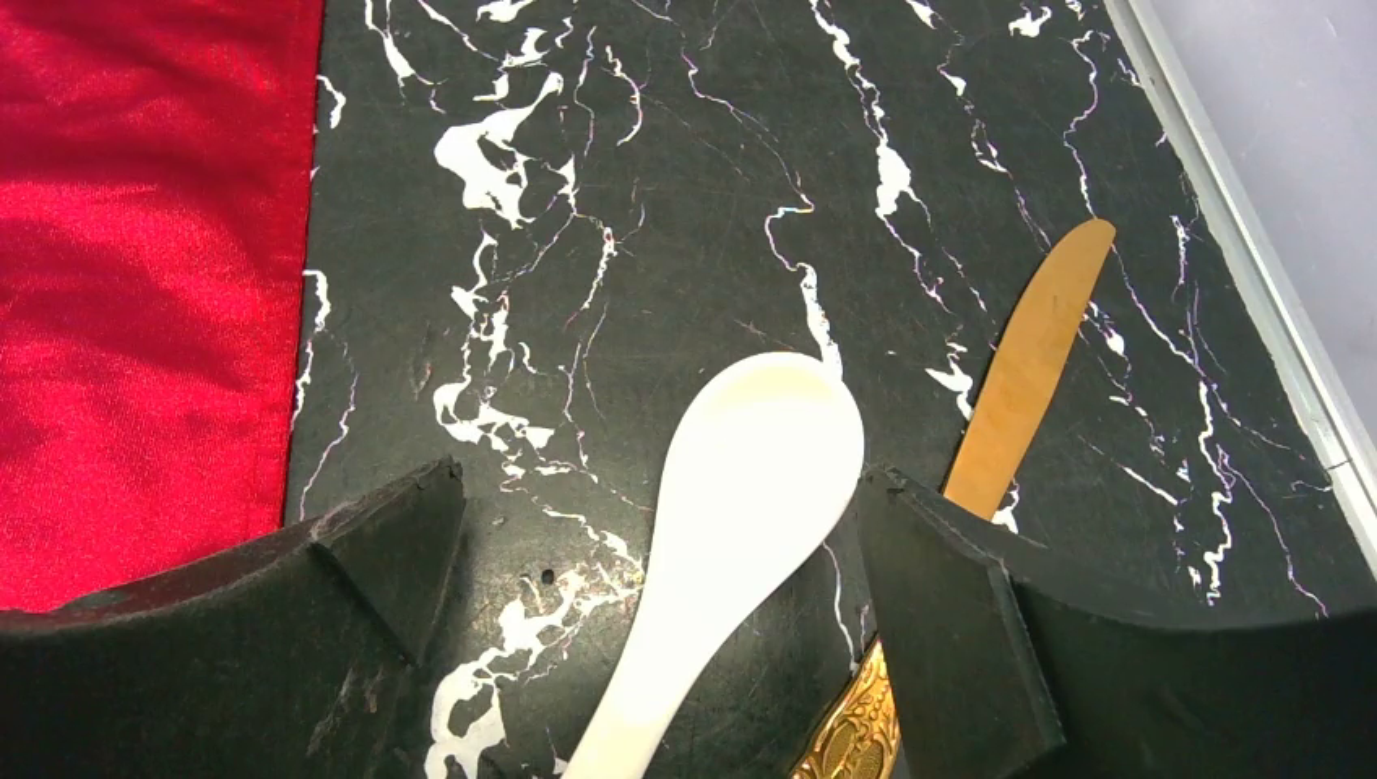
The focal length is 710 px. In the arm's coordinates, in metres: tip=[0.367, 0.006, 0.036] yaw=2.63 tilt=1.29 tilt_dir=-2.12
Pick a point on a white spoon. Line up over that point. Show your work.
White spoon: pixel (739, 536)
Going straight down, the gripper lands at: (643, 511)
Offset right in the picture ≈ 0.021 m
Offset up in the picture ≈ -0.007 m
Picture right, in the arm's axes = (cos(yaw), sin(yaw)) = (cos(2.63), sin(2.63)) = (-0.872, 0.490)
Picture up, in the arm's axes = (-sin(yaw), cos(yaw)) = (-0.490, -0.872)
Move = offset right × picture right + offset up × picture up = 0.021 × (-0.872, 0.490) + (-0.007) × (-0.490, -0.872) = (-0.015, 0.016) m
Target = tip + move = (0.367, 0.006) + (-0.015, 0.016) = (0.352, 0.022) m
Distance to move = √((-0.015)² + 0.016²) = 0.022 m
Lined up before moving (within 0.02 m)? 0.022 ≥ 0.02, so no
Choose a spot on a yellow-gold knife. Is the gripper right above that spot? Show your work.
Yellow-gold knife: pixel (1027, 370)
Going straight down, the gripper lands at: (643, 511)
Offset right in the picture ≈ 0.110 m
Offset up in the picture ≈ 0.043 m
Picture right, in the arm's axes = (cos(yaw), sin(yaw)) = (cos(2.63), sin(2.63)) = (-0.872, 0.490)
Picture up, in the arm's axes = (-sin(yaw), cos(yaw)) = (-0.490, -0.872)
Move = offset right × picture right + offset up × picture up = 0.110 × (-0.872, 0.490) + 0.043 × (-0.490, -0.872) = (-0.117, 0.016) m
Target = tip + move = (0.367, 0.006) + (-0.117, 0.016) = (0.250, 0.022) m
Distance to move = √((-0.117)² + 0.016²) = 0.118 m
Lined up (within 0.02 m)? 0.118 ≥ 0.02, so no
